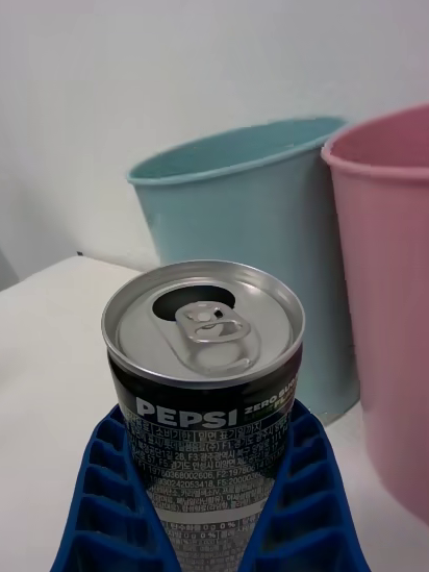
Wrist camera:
Distance of the can near (204,406) from the lens, in cm?
Answer:
roughly 9.3 cm
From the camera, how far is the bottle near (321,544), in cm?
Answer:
bottle not visible
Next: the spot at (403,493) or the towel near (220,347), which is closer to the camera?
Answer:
not in frame
Which object lies further away from the lens, the spot at (140,192) or the spot at (180,83)?
Answer:
the spot at (180,83)
